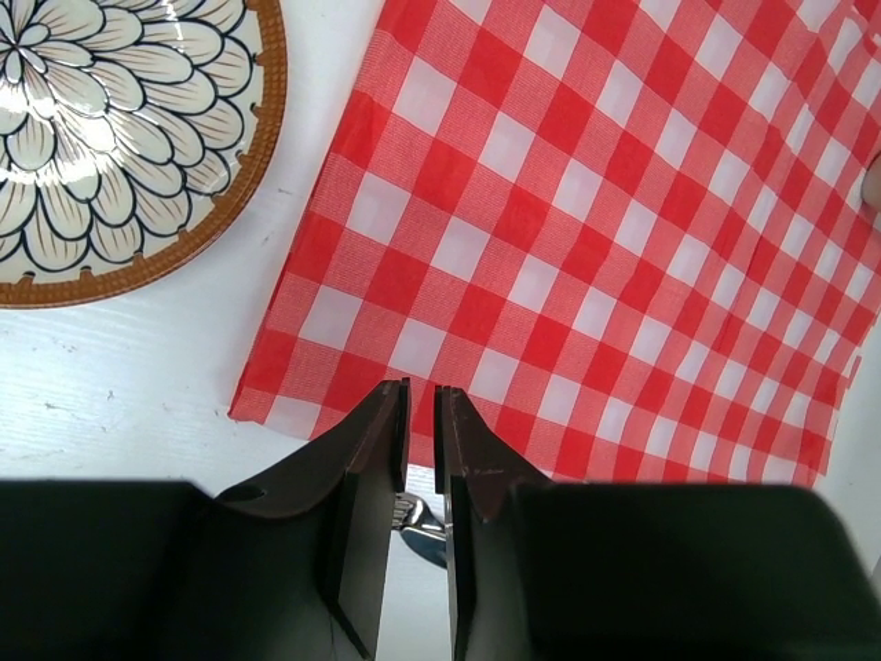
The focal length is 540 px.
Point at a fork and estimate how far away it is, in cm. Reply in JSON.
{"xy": [420, 530], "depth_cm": 36.8}
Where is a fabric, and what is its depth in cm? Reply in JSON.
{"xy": [585, 214], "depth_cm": 34.6}
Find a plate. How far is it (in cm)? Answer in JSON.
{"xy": [142, 106], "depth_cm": 24.1}
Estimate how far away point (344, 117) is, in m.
0.274
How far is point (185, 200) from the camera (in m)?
0.243
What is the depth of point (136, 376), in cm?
27.2
